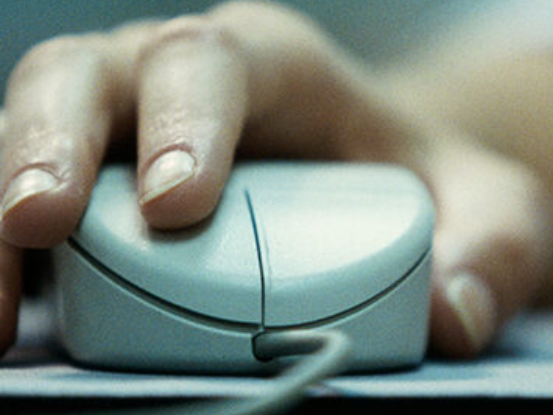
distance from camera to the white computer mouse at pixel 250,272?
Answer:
Depth: 29 cm.
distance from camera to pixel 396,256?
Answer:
Depth: 30 cm.
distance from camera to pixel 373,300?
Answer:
Depth: 30 cm.
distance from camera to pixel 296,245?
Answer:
Depth: 29 cm.
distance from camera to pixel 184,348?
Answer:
Depth: 29 cm.
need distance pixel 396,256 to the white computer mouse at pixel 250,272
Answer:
Roughly 3 cm in a straight line.
